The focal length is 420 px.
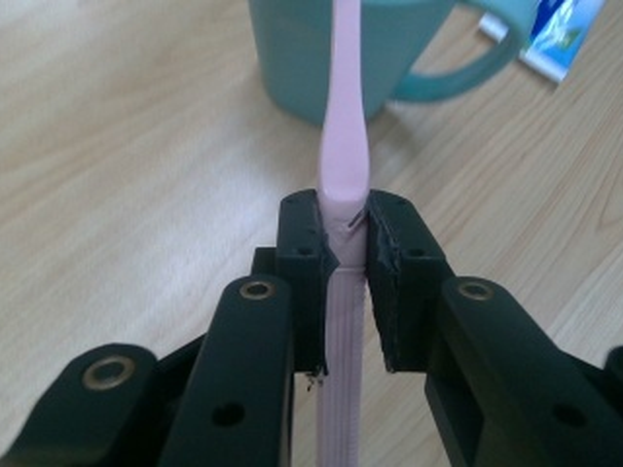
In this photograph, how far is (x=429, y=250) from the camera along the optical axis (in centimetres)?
8.0

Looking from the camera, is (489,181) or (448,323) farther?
(489,181)

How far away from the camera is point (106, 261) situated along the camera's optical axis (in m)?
0.200

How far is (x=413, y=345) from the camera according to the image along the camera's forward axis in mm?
82

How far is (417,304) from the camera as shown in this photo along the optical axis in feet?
0.260

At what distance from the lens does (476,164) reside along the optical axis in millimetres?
233

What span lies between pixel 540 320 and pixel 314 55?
0.172 meters

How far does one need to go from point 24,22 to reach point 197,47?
0.091 m

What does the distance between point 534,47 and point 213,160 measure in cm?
19.6

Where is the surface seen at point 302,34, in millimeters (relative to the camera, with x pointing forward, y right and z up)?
(154, -3, 73)

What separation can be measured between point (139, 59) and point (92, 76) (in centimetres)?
2.6

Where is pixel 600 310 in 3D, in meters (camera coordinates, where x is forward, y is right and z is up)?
(0.221, 0.153, -0.041)

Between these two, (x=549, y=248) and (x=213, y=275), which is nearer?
(x=213, y=275)

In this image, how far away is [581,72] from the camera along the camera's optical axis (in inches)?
10.02

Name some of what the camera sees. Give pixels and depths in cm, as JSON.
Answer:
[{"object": "toothbrush", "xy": [343, 146], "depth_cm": 8.8}]

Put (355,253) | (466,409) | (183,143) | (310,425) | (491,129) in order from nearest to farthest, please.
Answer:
1. (466,409)
2. (355,253)
3. (310,425)
4. (183,143)
5. (491,129)

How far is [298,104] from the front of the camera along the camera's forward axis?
0.211 metres

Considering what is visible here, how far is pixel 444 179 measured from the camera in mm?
229
